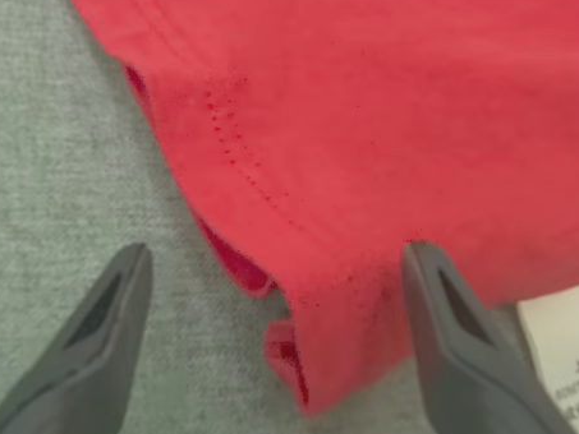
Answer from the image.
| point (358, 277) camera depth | 0.119 m |
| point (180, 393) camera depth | 0.104 m |
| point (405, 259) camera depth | 0.107 m |
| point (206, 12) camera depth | 0.145 m |
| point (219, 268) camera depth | 0.117 m |
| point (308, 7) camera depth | 0.156 m |
